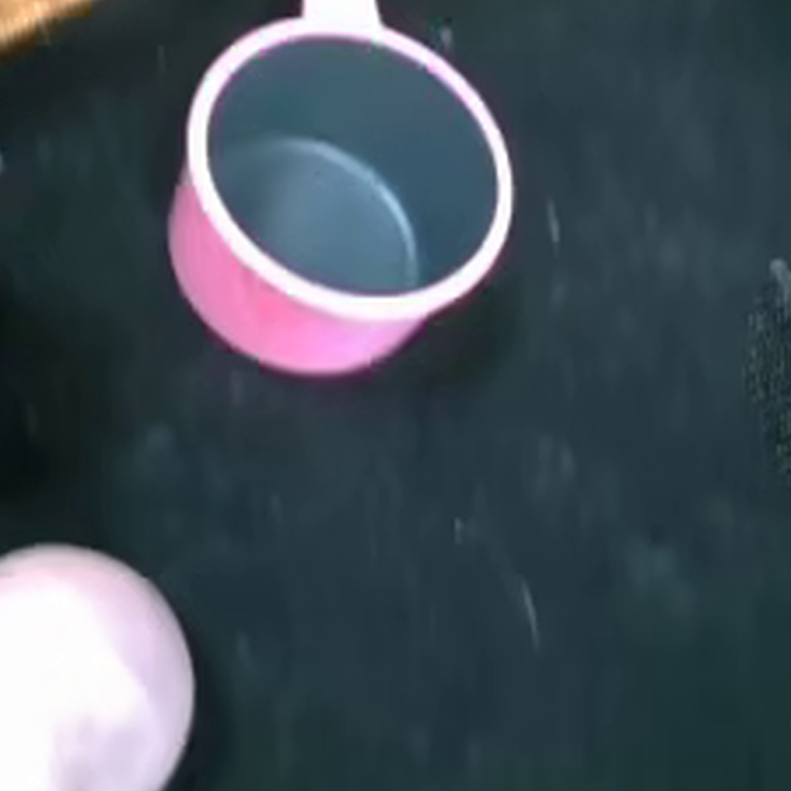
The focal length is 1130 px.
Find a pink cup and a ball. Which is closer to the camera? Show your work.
Pink cup: at (348, 190), depth: about 34.7 cm
Ball: at (36, 680), depth: about 23.7 cm
Depths: 23.7 < 34.7
Answer: ball
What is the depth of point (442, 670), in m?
0.31
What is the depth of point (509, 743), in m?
0.30
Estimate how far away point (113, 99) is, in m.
0.35
